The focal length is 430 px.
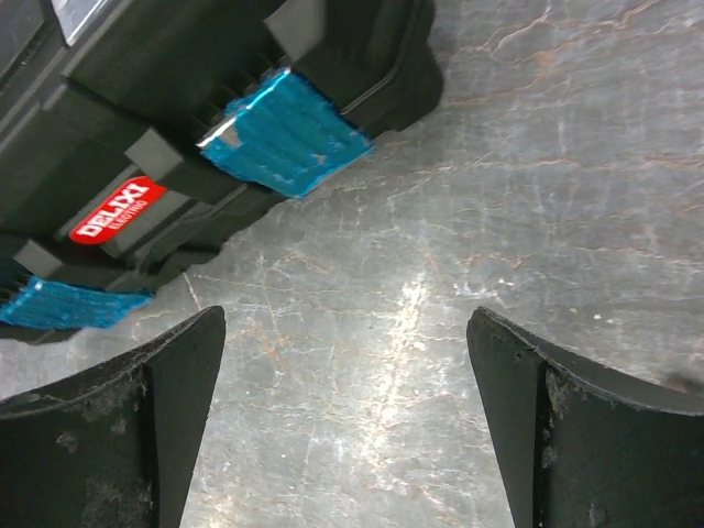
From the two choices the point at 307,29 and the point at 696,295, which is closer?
the point at 307,29

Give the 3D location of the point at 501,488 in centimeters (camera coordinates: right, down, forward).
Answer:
(10.1, 14.9, 28.5)

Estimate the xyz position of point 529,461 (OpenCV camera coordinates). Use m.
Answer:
(0.042, 0.046, 0.101)

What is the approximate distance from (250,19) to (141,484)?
189 millimetres

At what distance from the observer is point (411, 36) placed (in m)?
0.23

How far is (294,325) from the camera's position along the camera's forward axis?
14.47 inches

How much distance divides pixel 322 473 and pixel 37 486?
0.32 metres

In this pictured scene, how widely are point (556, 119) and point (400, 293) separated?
159 millimetres

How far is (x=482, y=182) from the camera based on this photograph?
0.30m

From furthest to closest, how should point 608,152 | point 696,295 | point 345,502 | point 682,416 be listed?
point 345,502 > point 608,152 > point 696,295 > point 682,416

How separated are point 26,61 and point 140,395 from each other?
20.6cm

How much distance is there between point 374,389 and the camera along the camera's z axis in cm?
33.0

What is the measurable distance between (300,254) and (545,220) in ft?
0.63

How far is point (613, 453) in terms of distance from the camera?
0.07 metres

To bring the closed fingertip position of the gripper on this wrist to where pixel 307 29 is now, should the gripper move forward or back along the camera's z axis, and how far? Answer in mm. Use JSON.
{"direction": "forward", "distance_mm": 38}

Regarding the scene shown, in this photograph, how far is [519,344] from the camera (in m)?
0.11

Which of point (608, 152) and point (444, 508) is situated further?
point (444, 508)

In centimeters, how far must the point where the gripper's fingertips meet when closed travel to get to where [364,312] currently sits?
19.0

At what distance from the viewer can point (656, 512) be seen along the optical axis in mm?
64

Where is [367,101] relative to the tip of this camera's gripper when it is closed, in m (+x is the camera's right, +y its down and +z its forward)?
(0.012, -0.106, 0.084)

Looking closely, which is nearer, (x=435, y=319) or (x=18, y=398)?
(x=18, y=398)

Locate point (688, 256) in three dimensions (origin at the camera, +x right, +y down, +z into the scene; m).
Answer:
(0.195, -0.005, 0.246)

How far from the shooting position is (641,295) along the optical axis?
25.5cm

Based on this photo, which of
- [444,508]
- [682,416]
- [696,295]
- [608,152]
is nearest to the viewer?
[682,416]

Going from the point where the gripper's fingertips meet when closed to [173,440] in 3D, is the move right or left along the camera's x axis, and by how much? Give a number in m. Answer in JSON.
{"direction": "left", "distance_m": 0.042}

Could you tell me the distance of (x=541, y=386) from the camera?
0.09 meters
